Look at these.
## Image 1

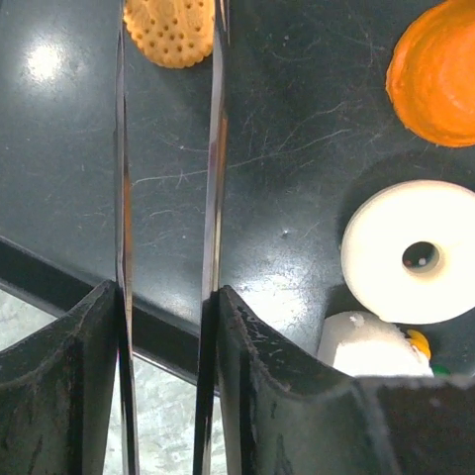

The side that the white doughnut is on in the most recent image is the right.
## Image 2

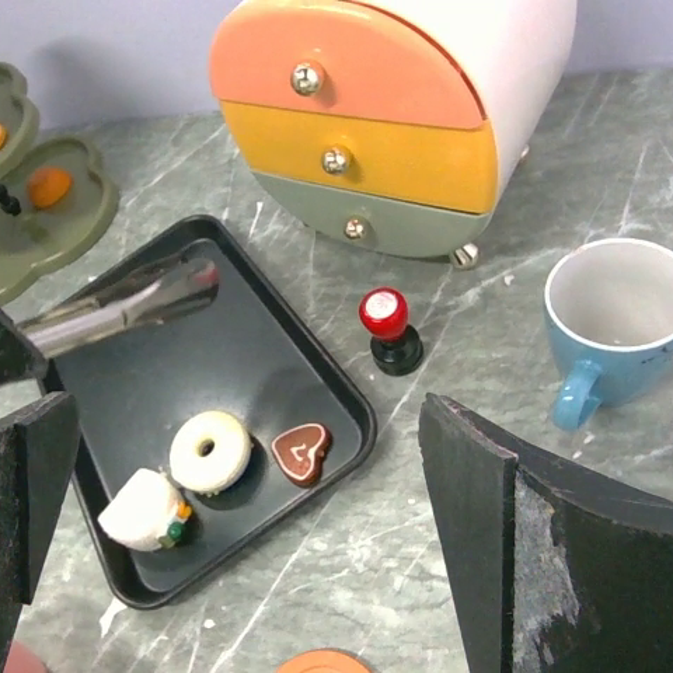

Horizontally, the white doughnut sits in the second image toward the left.
